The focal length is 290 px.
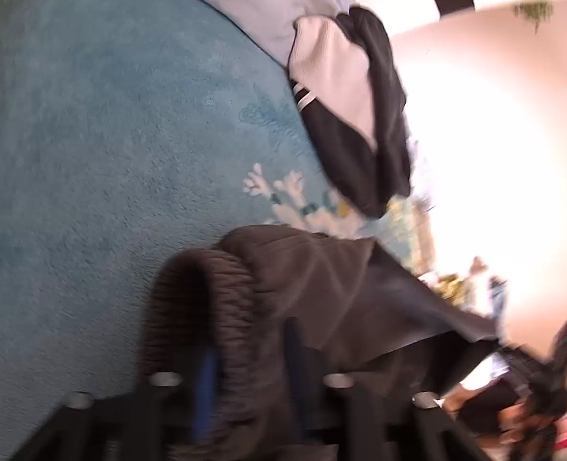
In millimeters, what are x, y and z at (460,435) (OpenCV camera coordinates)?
(49, 52, 52)

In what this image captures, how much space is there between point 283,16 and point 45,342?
0.37 metres

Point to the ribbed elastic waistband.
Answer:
(211,292)

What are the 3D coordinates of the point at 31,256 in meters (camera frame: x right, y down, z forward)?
(-0.103, 0.009, 0.088)

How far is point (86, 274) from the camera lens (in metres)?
0.11

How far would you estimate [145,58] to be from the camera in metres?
0.16

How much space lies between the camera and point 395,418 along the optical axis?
65 mm

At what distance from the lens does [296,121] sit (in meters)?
0.32

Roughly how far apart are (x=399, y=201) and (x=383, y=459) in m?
0.72

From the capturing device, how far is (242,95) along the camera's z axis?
0.24 m

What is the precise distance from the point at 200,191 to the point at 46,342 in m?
0.13

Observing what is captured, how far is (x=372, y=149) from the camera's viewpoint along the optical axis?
0.37 meters

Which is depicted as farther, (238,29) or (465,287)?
(465,287)

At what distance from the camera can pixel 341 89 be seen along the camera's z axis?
33.9 cm

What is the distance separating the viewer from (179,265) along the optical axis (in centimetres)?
11.9

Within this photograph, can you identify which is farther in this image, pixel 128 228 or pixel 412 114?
pixel 412 114

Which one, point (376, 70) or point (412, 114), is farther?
point (412, 114)

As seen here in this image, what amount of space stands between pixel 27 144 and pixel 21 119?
0.01 m
